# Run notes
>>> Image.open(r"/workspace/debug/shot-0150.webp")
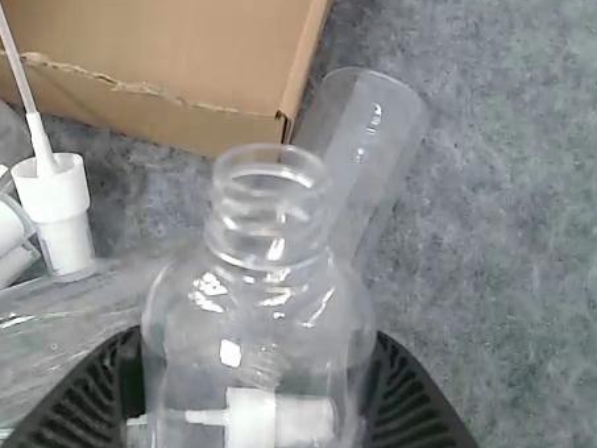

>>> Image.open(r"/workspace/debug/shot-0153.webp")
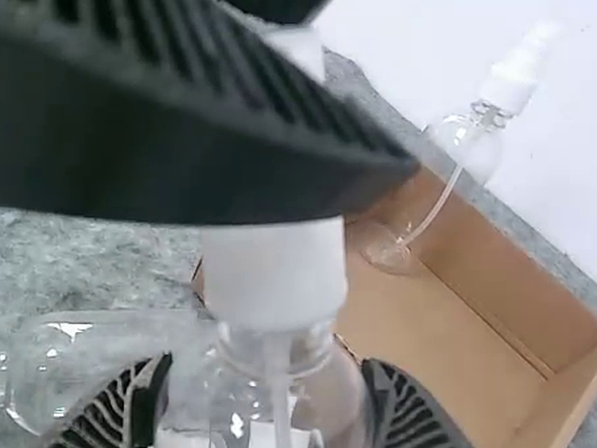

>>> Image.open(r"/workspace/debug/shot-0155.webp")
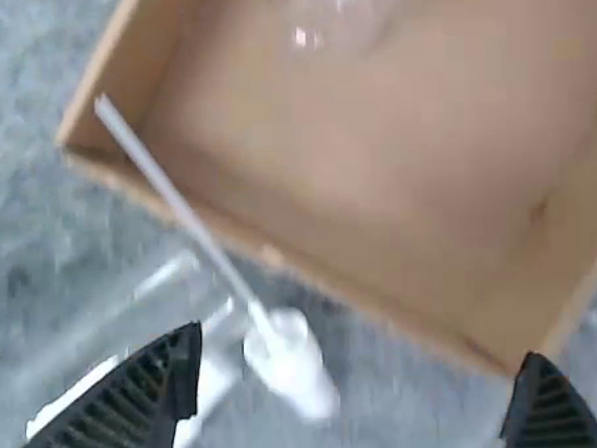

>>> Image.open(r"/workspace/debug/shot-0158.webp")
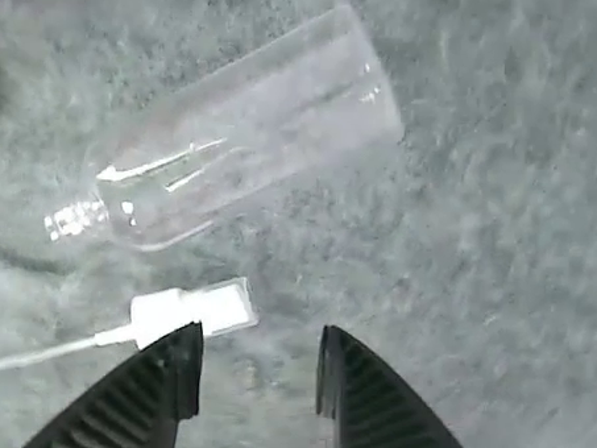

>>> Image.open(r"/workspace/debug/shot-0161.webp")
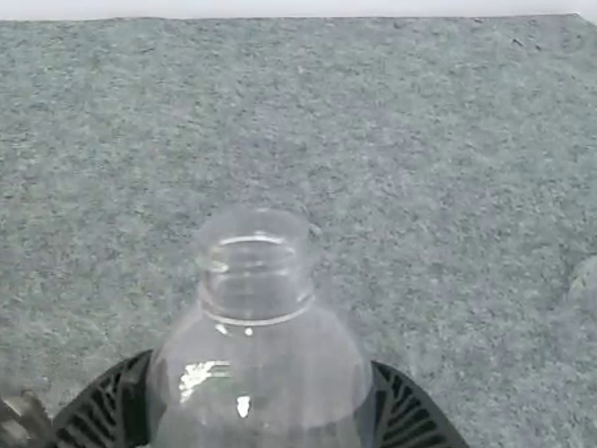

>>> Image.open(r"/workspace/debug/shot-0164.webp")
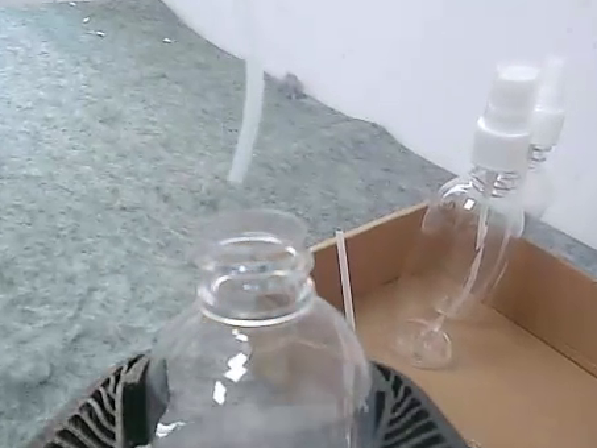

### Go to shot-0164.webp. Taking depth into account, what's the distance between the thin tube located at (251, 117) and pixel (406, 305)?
245 mm.

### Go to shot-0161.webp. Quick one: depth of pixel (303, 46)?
480 mm.

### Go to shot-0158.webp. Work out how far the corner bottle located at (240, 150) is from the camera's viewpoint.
205 mm.

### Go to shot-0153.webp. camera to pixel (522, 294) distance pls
331 mm.

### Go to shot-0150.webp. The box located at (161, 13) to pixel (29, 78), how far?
76 mm.

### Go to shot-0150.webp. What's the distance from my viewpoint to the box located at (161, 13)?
253 mm.

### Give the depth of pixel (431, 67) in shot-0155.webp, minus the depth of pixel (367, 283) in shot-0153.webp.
-109 mm.

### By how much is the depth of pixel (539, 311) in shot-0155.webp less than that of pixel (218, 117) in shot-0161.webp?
224 mm.

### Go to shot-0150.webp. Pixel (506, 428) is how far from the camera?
212 mm.

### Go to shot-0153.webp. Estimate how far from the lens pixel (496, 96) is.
285 mm.

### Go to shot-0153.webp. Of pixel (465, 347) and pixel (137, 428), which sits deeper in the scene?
Pixel (465, 347).

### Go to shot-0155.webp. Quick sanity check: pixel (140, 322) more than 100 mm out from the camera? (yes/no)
Yes.

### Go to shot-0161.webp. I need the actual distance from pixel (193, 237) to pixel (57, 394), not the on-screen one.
112 mm.

